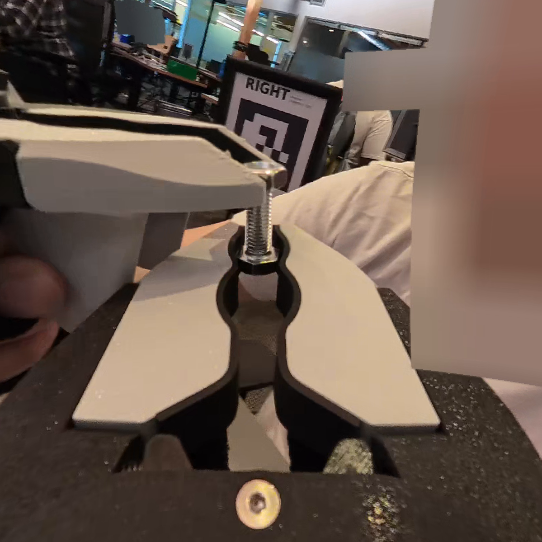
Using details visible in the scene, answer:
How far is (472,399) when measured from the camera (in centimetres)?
7.1

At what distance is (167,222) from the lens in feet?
0.449

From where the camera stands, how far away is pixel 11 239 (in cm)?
9.7

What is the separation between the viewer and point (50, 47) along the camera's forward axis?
163.2cm

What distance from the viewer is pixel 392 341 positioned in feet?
0.270

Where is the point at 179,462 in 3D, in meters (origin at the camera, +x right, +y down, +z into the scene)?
(-0.014, 0.030, 0.059)

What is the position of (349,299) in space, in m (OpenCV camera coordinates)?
(0.020, 0.007, 0.093)

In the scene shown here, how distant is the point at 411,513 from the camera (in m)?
0.051

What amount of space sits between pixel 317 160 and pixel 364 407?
699 mm

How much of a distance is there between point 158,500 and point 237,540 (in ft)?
0.039

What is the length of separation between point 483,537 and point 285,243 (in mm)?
81

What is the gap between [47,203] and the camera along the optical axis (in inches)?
3.13

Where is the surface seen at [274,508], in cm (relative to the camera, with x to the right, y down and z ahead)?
(0.0, 3.2, 5.2)

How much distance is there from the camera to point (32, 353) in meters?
0.130

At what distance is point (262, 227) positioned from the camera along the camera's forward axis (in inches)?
4.28
